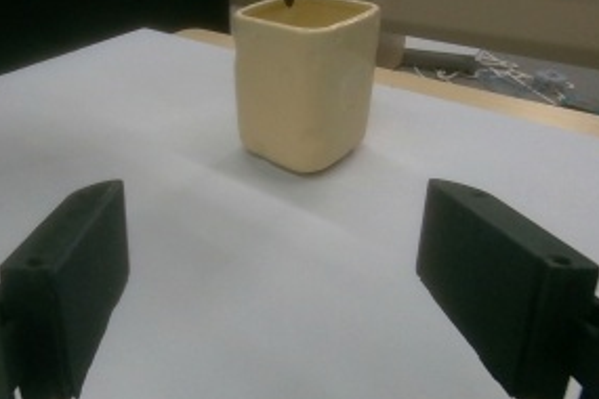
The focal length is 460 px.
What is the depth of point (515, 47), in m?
1.41
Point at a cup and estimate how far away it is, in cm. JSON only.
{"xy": [305, 43], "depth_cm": 28.0}
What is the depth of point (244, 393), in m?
0.20
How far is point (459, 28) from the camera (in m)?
1.48
